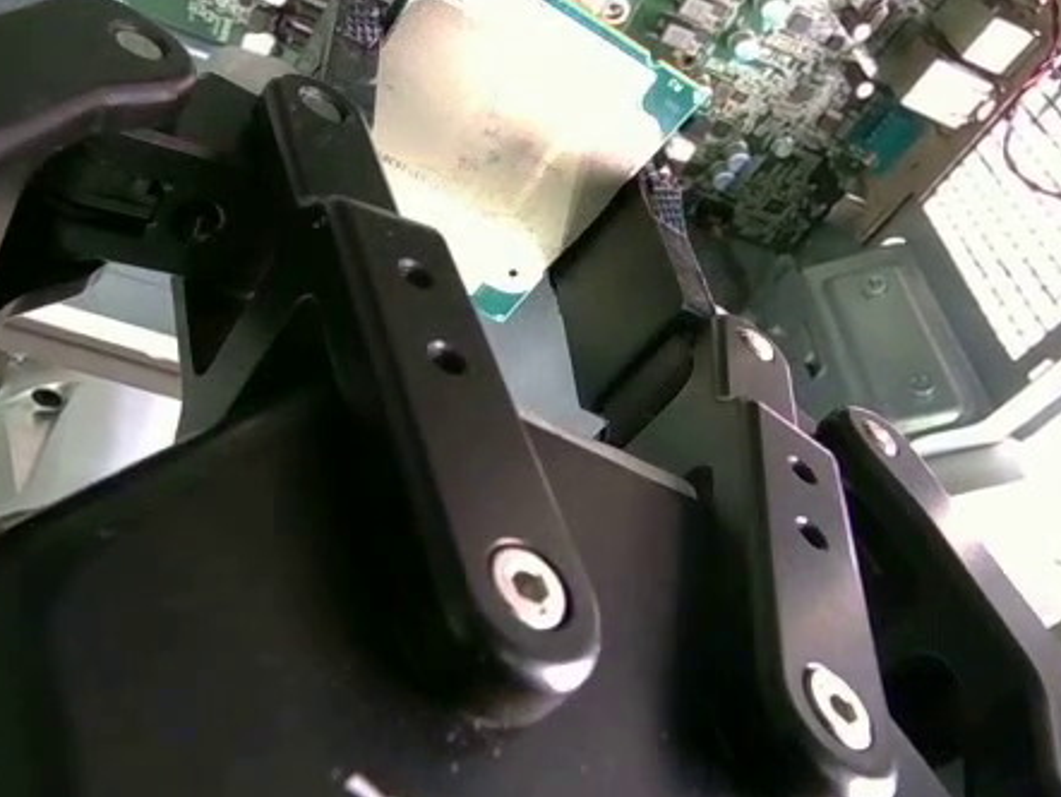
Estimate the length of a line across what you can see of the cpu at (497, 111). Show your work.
Actual size ≈ 4.5 cm
Endpoints: (395, 17), (601, 208)
Size in the image = √((601 - 395)² + (208 - 17)²) = 281 px
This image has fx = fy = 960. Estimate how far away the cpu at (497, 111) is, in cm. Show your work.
Depth = focal length · actual size / size in the image = 960 · 4.5 / 281 = 15.4 cm
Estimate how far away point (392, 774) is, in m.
0.061
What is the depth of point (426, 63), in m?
0.148
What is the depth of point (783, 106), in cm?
33.5
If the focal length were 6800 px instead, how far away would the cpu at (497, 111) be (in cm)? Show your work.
Depth = focal length · actual size / size in the image = 6800 · 4.5 / 281 = 108.9 cm
